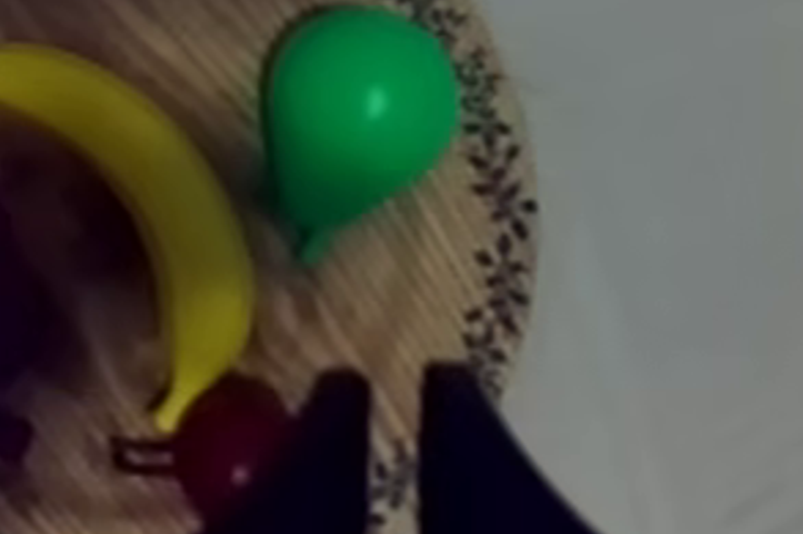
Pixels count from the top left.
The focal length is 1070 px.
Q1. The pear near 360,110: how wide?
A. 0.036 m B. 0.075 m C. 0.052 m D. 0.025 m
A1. B

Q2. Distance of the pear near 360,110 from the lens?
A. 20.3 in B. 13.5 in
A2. B

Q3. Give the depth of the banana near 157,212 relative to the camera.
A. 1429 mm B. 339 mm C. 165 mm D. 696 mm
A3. B

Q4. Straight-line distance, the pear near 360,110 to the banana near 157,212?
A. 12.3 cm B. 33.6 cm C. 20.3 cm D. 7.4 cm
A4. D

